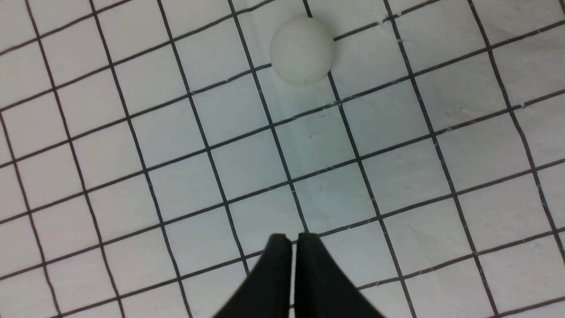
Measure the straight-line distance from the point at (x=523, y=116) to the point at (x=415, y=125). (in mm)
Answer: around 63 mm
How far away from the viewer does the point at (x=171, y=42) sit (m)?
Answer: around 0.277 m
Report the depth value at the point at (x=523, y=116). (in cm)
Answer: around 24.3 cm
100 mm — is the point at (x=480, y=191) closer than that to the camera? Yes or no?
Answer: no
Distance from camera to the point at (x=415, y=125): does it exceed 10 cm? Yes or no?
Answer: yes
